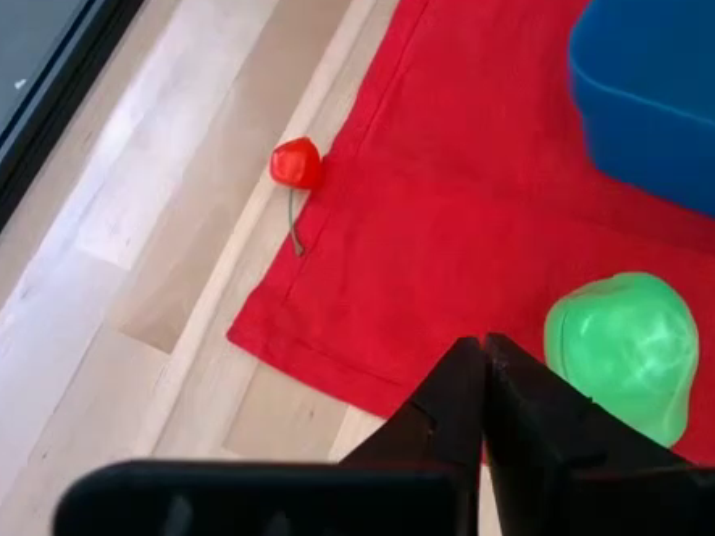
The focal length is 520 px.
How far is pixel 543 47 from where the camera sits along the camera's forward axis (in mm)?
244

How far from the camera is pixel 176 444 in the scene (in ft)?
0.768

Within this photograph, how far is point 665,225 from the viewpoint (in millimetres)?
198

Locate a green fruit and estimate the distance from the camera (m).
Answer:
[628,351], 0.151 m

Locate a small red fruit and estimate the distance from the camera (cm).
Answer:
[294,163], 24.5 cm

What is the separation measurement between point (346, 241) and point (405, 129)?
63mm

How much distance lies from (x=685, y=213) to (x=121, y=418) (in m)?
0.259

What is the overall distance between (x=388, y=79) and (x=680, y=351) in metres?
0.188

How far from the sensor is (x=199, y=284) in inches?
10.22

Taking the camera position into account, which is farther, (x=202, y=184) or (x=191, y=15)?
(x=191, y=15)

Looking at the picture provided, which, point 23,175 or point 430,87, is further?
point 23,175

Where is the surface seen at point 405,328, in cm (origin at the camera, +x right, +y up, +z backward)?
(2.1, -2.5, -21.8)

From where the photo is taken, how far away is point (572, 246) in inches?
8.16

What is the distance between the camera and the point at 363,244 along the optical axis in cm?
23.7

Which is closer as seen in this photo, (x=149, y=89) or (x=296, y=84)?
(x=296, y=84)

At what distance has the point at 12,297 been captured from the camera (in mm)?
295

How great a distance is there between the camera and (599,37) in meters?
0.195

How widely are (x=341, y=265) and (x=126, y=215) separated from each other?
0.420 ft

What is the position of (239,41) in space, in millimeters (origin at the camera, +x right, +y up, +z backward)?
(-67, 130, -310)
